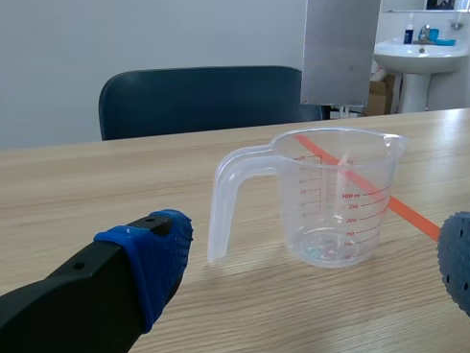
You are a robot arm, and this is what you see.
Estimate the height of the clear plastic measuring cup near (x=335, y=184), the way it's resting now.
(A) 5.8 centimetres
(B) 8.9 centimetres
(B)

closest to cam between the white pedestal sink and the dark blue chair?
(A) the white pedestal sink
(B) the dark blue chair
(B)

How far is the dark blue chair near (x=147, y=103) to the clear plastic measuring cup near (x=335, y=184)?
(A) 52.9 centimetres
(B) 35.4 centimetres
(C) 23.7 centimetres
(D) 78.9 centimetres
(A)

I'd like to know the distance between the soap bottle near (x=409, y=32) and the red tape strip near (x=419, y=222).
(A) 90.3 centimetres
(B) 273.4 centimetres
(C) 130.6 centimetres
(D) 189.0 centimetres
(D)

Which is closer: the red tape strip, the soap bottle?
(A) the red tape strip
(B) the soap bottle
(A)

